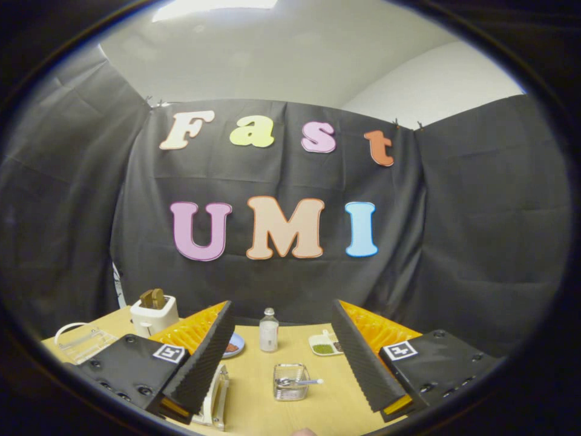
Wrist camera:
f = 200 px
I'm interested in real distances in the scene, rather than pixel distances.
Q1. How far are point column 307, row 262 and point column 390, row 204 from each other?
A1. 61.0 cm.

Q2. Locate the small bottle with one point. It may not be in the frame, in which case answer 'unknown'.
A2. column 269, row 330

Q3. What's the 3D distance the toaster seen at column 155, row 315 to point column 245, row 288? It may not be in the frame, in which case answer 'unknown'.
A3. 48.1 cm.

